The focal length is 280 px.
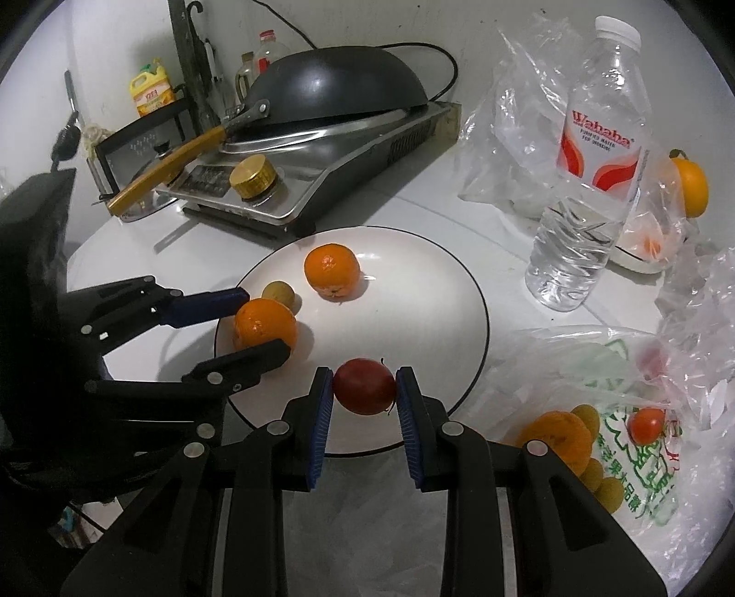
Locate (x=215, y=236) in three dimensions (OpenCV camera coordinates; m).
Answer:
(-0.184, -0.079, 0.312)

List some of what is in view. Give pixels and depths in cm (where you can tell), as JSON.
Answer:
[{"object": "plastic bag", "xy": [611, 368]}, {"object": "round red fruit", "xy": [364, 386], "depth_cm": 11.2}, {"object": "white plate", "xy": [414, 298], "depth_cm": 20.4}, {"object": "upturned wok", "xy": [330, 97], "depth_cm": 27.9}, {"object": "water bottle", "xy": [584, 193]}, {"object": "small yellow-green fruit", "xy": [278, 294]}]

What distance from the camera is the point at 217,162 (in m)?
0.284

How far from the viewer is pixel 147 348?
207 millimetres

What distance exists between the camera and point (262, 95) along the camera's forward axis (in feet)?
0.953

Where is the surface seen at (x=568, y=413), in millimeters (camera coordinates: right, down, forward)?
(106, 59, 109)

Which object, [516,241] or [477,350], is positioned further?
[516,241]

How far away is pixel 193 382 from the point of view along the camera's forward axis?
10.2cm

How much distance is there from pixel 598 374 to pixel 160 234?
0.544 metres

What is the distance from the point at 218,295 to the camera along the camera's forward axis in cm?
15.7

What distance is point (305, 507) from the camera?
121mm

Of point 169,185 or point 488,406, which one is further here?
point 169,185

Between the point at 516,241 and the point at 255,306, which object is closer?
the point at 255,306

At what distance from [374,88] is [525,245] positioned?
265 mm

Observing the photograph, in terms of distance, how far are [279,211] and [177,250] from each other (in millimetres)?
208

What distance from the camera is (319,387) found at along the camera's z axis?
4.05 inches

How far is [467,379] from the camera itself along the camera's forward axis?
0.136 m

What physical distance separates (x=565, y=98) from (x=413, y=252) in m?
0.183
